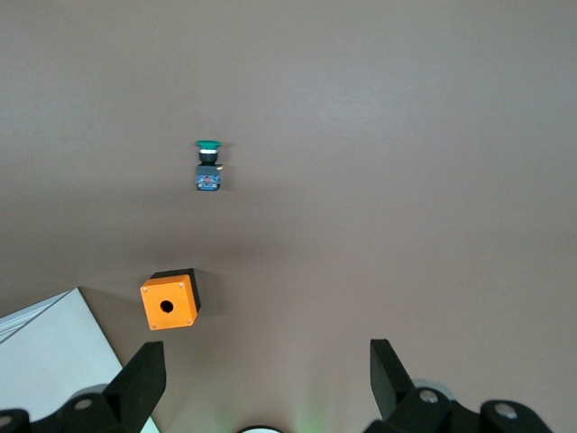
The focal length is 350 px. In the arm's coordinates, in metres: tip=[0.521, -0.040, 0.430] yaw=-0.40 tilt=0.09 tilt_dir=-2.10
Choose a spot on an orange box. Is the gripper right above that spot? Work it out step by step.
Orange box: at (171, 299)
Going straight down, the gripper lands at: (284, 199)
Gap right in the image ≈ -0.184 m
Gap up in the image ≈ -0.152 m
Image right, in the arm's axes = (cos(yaw), sin(yaw)) = (cos(-0.40), sin(-0.40)) = (0.921, -0.389)
Image up, in the arm's axes = (-sin(yaw), cos(yaw)) = (0.389, 0.921)
Move = gap right · image right + gap up · image up = -0.184 · (0.921, -0.389) + (-0.152) · (0.389, 0.921) = (-0.229, -0.068) m
New position = tip + move = (0.521, -0.040) + (-0.229, -0.068) = (0.292, -0.108) m
Length of the move = √((-0.229)² + (-0.068)²) = 0.239 m
Lined up (within 0.02 m)? 0.239 ≥ 0.02, so no
